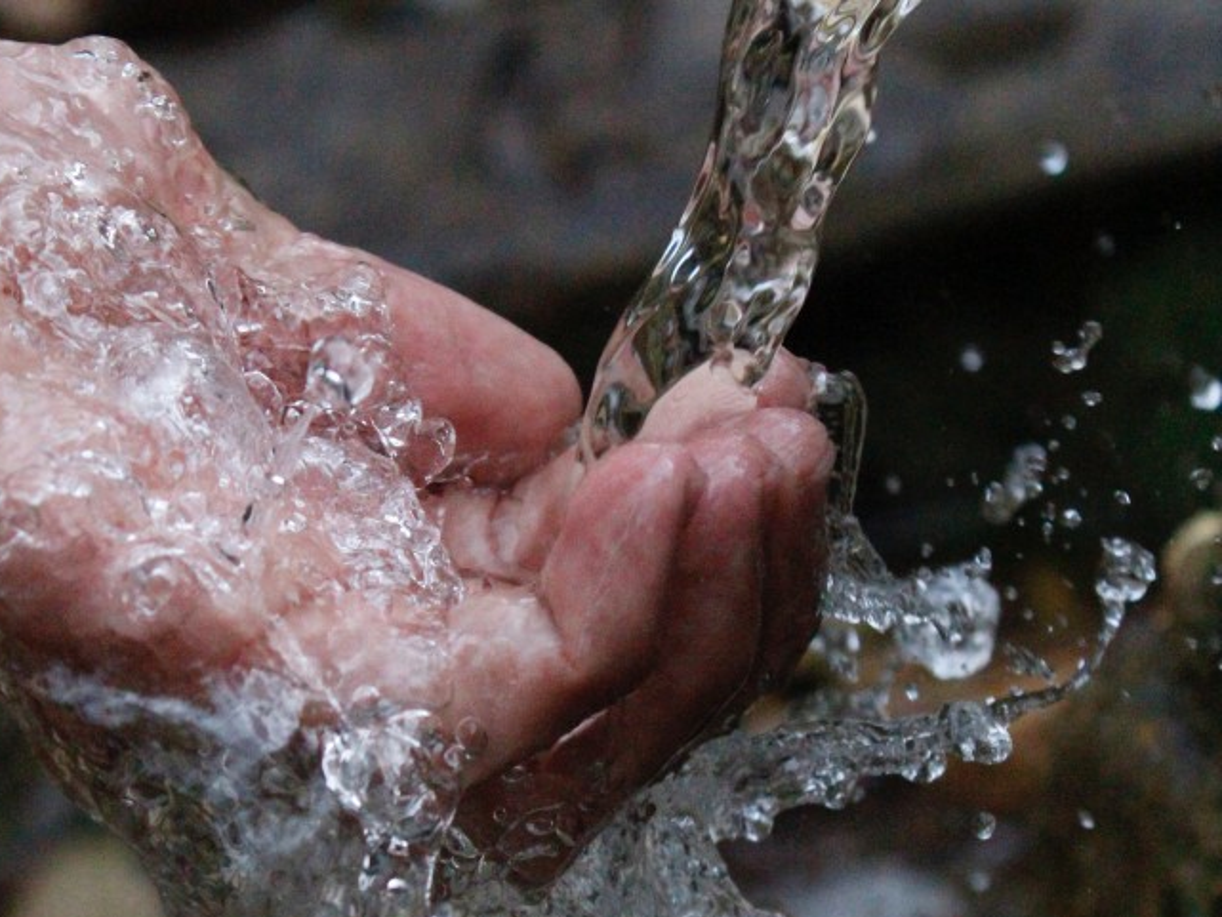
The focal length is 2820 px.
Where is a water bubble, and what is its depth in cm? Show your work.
Location: (950, 622)
Endpoints: (933, 673), (971, 565)
Span in pixels = √((971 - 933)² + (673 - 565)²) = 114 px
Physical span ≈ 1.5 cm
Depth = focal length · physical span / span in pixels = 2820 · 1.5 / 114 = 37.1 cm
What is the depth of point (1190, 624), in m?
0.386
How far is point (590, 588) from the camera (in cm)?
27.1
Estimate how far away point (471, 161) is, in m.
0.470
